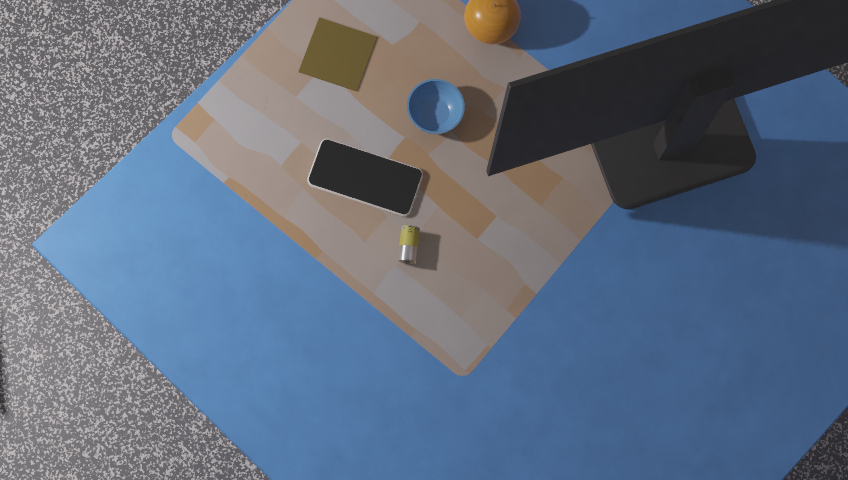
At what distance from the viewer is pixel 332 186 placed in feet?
7.63

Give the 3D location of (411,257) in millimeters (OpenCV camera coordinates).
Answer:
(-17, 24, 2286)

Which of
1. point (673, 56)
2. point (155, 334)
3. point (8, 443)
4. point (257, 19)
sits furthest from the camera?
point (257, 19)

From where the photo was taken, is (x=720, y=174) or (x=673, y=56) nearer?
(x=673, y=56)

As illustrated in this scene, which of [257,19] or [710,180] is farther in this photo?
[257,19]

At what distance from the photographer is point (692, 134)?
2.27m

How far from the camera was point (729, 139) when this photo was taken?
236.1 centimetres

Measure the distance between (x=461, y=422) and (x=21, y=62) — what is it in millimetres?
1307

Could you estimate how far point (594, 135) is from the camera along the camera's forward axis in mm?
2207

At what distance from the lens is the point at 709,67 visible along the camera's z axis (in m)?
2.08

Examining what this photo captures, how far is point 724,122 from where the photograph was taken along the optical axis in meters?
2.37

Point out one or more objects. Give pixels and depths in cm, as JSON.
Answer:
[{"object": "battery", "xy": [408, 244], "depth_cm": 228.9}, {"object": "tile", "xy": [337, 54], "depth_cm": 238.0}]

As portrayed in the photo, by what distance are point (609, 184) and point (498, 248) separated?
0.603 ft

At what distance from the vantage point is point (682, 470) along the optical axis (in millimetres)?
2251

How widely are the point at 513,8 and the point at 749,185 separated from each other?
422 mm

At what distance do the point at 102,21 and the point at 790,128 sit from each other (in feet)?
4.55

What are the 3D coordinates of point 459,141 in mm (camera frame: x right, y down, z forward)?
(51, -141, 2356)

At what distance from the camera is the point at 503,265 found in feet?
7.59
